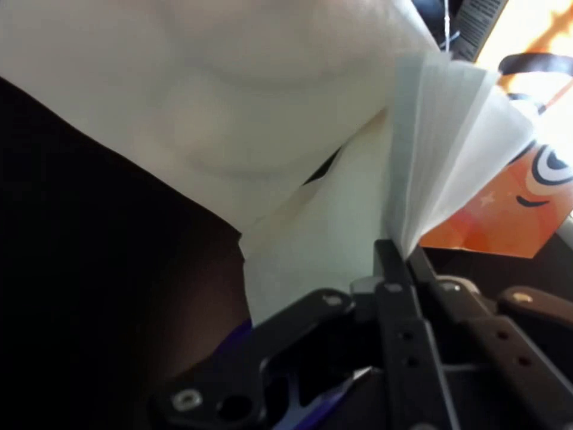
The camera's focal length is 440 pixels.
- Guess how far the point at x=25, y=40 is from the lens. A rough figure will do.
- 20 cm
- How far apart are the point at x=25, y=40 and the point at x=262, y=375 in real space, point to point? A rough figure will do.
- 18 cm
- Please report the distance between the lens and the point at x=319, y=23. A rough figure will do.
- 21 cm
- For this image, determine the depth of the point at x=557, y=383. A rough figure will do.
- 8 cm
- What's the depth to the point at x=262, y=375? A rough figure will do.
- 9 cm
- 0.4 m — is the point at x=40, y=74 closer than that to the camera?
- yes
